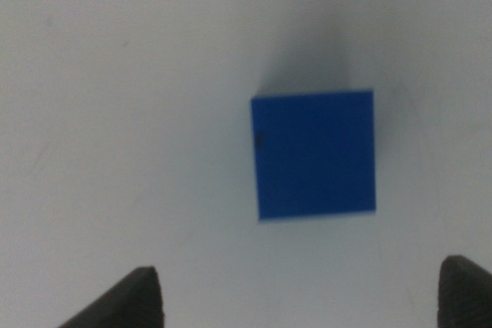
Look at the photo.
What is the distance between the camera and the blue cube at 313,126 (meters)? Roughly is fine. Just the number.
0.18
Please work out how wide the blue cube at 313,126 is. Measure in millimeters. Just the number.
48
